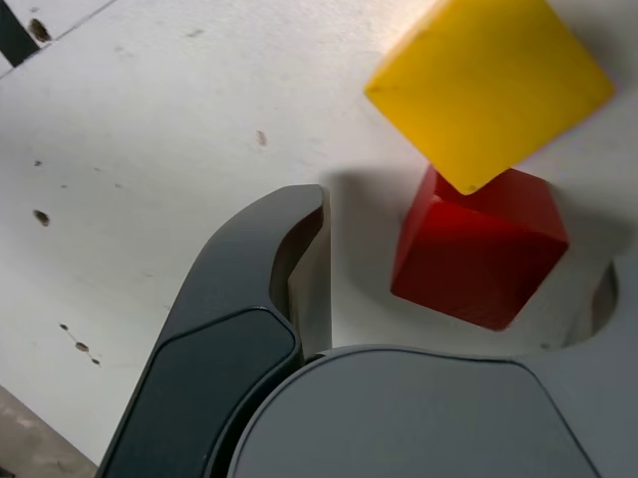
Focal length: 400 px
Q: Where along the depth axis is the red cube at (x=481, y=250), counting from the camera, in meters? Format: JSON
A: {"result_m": 0.106}
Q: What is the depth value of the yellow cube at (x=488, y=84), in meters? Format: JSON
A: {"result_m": 0.091}
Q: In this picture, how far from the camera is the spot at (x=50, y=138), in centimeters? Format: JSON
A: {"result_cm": 18.1}
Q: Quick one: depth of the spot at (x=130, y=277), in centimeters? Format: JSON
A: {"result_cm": 22.2}
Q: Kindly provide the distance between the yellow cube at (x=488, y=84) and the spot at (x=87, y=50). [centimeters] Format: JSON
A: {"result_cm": 14.6}
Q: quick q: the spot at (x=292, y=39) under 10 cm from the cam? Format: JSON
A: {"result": false}
